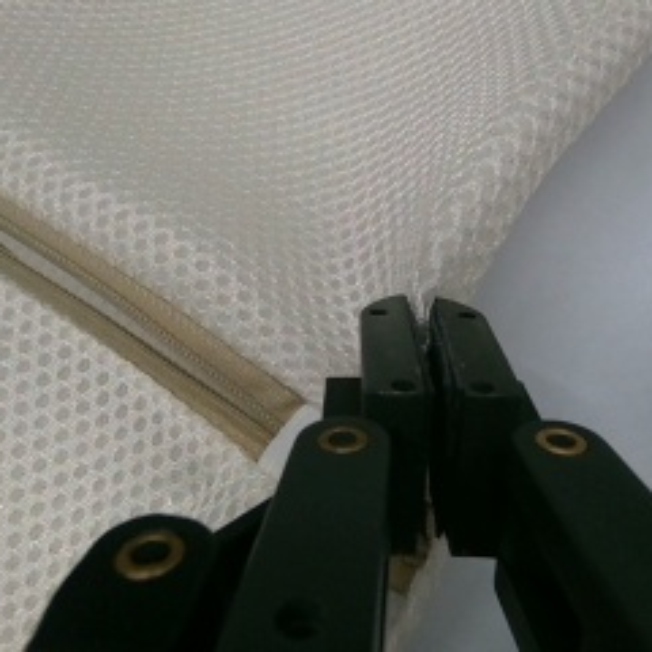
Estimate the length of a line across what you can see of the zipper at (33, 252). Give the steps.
Real size ≈ 1.2 cm
Opposite edges: (13, 280), (50, 229)
Apparent size = √((50 - 13)² + (280 - 229)²) = 63 px
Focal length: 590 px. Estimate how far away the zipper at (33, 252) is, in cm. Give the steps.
Depth = focal length × real size / apparent size = 590 × 1.2 / 63 = 11.2 cm
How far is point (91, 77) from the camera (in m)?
0.163
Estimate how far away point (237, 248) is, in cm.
11.5
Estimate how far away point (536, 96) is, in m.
0.117
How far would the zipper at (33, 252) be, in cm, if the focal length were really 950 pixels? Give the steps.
Depth = focal length × real size / apparent size = 950 × 1.2 / 63 = 18.1 cm
